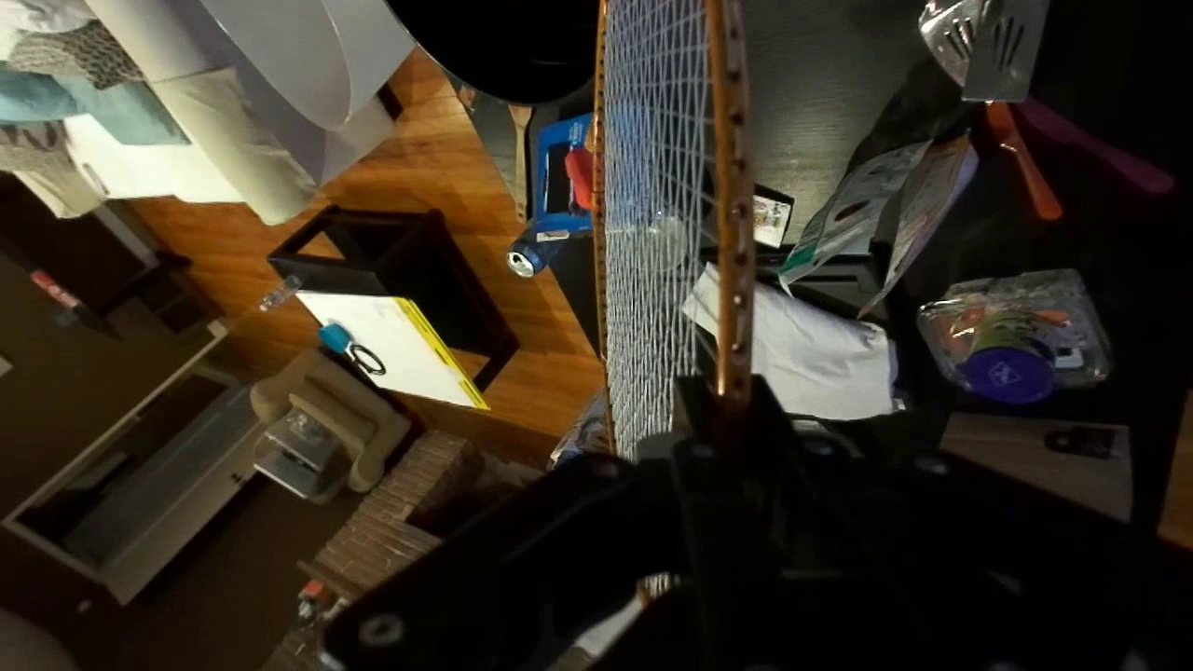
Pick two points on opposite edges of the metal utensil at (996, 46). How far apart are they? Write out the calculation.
Real size ≈ 5.6 cm
Edges: (974, 41), (1035, 57)
Apparent size = √((1035 - 974)² + (57 - 41)²) = 63 px
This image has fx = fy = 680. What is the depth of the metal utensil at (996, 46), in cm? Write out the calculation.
Distance from the camera = focal length × real size / apparent size = 680 × 5.6 / 63 = 60.4 cm
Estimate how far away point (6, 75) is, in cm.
247.7
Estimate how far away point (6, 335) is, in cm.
558.8
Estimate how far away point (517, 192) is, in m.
1.194
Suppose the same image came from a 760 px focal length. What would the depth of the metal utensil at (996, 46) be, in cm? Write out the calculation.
Distance from the camera = focal length × real size / apparent size = 760 × 5.6 / 63 = 67.6 cm
